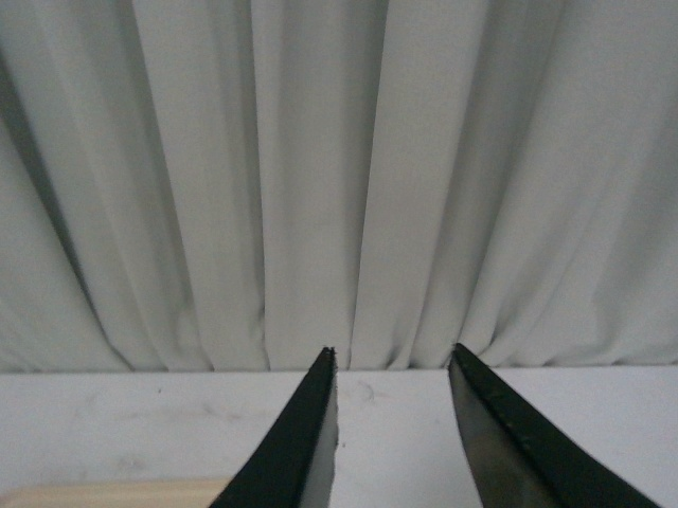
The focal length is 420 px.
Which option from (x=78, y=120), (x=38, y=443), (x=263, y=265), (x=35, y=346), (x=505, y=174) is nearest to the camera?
(x=78, y=120)

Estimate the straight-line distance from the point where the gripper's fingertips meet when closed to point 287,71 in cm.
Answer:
26.3

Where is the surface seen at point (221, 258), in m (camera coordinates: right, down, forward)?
(-0.112, -0.001, 0.400)

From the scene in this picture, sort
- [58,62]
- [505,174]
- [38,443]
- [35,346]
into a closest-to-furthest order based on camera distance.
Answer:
[58,62] → [505,174] → [38,443] → [35,346]

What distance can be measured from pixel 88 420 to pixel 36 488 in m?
0.082

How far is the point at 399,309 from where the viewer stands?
1.459ft

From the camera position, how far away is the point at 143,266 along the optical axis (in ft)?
1.328

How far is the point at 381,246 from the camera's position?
1.287ft

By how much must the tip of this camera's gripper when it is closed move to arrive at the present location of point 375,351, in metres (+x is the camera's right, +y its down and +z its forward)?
(0.034, 0.088, 0.402)

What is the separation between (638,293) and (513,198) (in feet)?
0.670

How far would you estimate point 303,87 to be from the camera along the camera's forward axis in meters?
0.316

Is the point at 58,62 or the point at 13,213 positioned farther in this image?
the point at 13,213

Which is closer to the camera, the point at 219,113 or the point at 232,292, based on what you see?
the point at 219,113

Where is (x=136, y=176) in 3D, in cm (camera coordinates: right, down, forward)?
(-17.3, -7.1, 35.6)

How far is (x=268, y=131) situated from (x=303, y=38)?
0.231ft

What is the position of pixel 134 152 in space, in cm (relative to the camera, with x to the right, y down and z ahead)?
(-17.0, -8.8, 34.6)

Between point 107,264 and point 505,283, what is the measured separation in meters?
0.405

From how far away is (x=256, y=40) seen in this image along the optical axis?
285 mm

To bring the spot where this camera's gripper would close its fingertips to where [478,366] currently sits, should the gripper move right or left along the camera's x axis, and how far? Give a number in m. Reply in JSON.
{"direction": "right", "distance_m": 0.021}

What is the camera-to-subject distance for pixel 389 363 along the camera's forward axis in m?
0.524

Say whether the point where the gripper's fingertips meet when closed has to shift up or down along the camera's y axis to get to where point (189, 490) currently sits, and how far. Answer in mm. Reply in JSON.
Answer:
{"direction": "down", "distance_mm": 198}

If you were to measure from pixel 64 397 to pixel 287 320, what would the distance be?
294 mm

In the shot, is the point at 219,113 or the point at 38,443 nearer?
the point at 219,113

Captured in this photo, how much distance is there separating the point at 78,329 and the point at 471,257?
1.439ft

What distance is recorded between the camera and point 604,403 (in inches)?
19.46

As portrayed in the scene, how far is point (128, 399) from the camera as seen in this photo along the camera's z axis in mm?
499

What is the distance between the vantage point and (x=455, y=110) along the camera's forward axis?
31.3 centimetres
